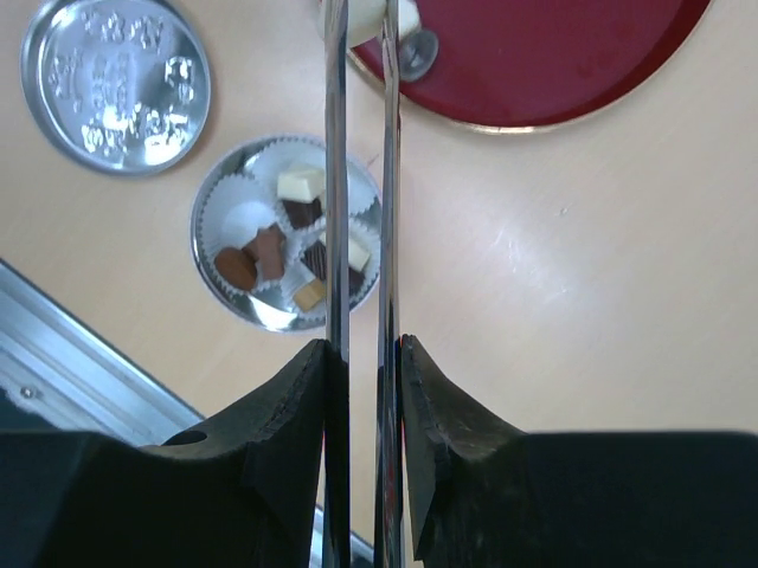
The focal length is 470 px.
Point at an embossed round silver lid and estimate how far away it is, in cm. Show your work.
Position in the image: (116, 76)
Edges: (24, 87), (210, 87)
Apparent size = 210 - 24 = 186 px
Actual size ≈ 13.8 cm
Depth = focal length × actual size / apparent size = 470 × 13.8 / 186 = 34.9 cm
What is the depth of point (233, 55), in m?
0.346
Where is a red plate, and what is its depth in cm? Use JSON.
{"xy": [522, 64], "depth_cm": 34.6}
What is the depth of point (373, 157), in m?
0.364
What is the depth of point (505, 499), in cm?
3.6
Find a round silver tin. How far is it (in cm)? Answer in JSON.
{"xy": [264, 308], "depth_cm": 34.5}
